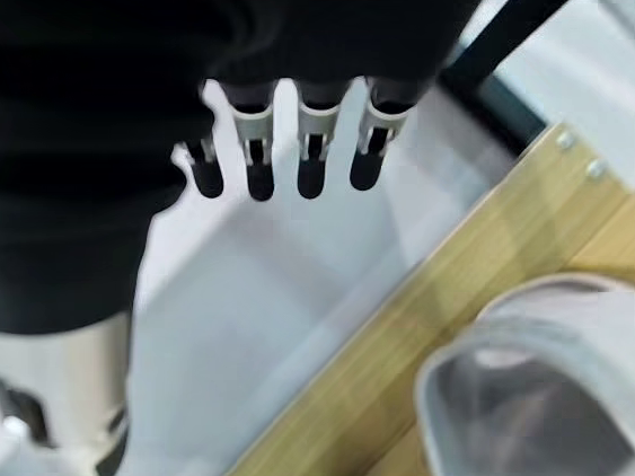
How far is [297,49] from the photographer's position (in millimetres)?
68

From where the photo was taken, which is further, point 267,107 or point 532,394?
point 532,394

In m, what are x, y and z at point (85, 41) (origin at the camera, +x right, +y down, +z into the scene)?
(-0.029, -0.024, 0.043)

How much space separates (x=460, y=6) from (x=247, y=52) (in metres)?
0.039

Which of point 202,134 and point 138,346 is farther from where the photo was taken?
point 138,346

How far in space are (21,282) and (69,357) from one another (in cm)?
1.7

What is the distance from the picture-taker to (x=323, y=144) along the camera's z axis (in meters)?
0.148

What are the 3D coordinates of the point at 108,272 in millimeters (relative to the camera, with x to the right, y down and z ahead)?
(-38, 6, 62)

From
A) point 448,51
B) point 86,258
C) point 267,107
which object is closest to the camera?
point 86,258

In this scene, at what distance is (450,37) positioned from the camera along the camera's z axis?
7.5 cm

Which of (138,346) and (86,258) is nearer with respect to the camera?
(86,258)

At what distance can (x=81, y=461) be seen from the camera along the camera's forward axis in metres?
0.071

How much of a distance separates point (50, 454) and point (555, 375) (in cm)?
24.3

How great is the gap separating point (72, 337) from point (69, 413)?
0.018 meters

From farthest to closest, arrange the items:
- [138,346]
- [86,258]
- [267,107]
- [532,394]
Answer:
[138,346]
[532,394]
[267,107]
[86,258]

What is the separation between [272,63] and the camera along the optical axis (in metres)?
0.070

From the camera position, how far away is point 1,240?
0.051m

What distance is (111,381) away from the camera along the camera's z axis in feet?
0.232

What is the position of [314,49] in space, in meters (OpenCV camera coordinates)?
(-0.001, -0.035, 0.069)

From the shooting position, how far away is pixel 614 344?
159 mm

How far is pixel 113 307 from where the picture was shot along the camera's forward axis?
0.066 meters

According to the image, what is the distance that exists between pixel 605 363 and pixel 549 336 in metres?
0.023
